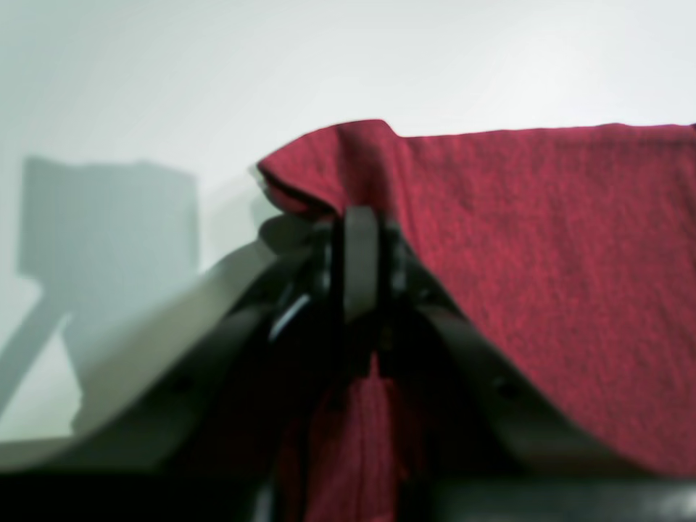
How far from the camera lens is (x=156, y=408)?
0.191 feet

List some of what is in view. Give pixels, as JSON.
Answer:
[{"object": "t-shirt", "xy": [607, 290]}, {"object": "white table", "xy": [101, 88]}]

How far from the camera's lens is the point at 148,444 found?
52 mm

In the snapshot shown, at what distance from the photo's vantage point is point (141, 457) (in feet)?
0.162

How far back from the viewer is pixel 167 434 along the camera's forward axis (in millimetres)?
53
